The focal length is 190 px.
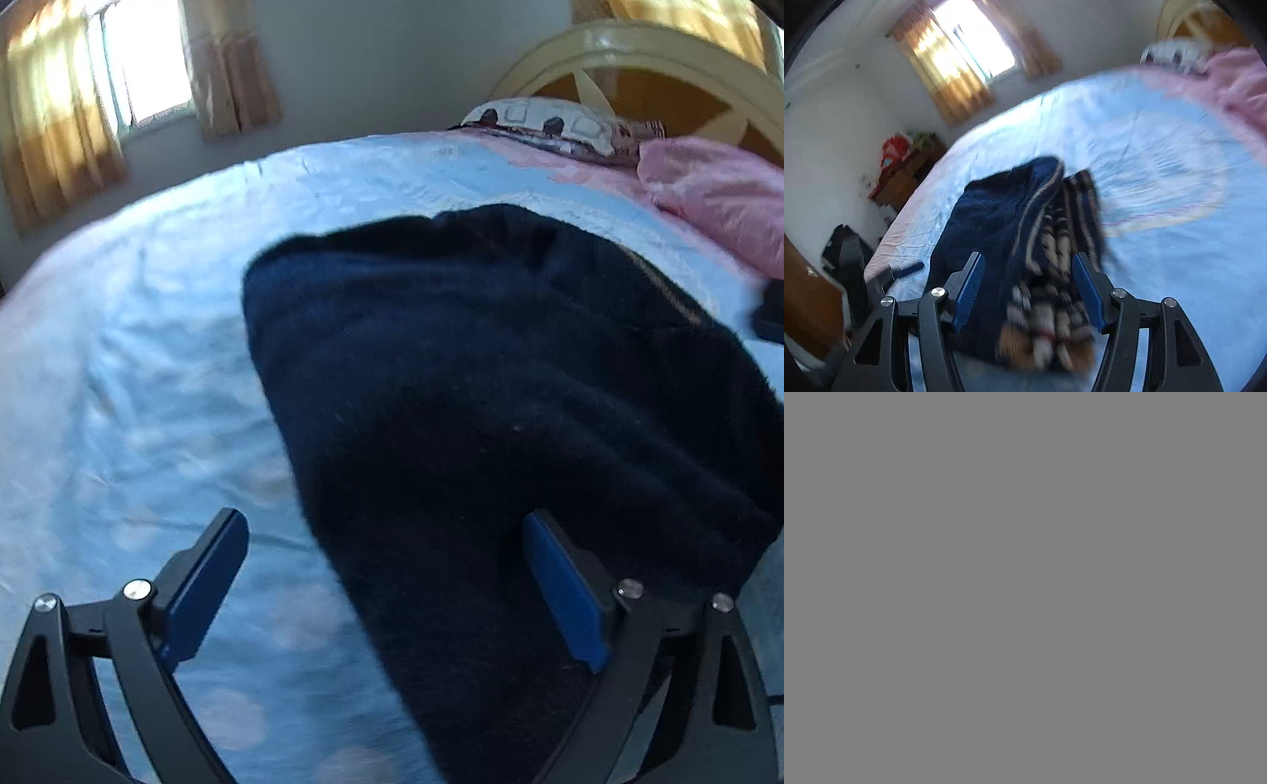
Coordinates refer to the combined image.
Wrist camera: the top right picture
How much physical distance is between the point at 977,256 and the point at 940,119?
2487 millimetres

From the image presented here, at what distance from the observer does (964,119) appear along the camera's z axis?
76.60 inches

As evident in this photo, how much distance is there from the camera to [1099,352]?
0.350 feet

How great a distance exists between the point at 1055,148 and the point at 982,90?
181.7cm

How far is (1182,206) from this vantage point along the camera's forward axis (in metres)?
0.15

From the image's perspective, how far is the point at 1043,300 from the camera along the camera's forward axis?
13.7 centimetres

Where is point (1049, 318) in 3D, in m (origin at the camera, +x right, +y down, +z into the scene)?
(0.017, 0.087, 0.125)

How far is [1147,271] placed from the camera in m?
0.14

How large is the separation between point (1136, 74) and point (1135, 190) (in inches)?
28.73

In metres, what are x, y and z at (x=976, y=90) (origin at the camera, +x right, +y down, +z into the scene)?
(-0.558, -1.279, 1.690)

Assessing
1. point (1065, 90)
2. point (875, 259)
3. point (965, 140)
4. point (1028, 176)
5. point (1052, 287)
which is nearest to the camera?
point (1052, 287)

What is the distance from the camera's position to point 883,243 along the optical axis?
60.8cm

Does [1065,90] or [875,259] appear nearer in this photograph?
[875,259]

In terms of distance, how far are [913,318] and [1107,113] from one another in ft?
1.66

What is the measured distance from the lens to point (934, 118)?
78.61 inches

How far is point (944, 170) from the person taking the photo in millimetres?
816

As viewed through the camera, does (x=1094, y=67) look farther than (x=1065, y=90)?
Yes
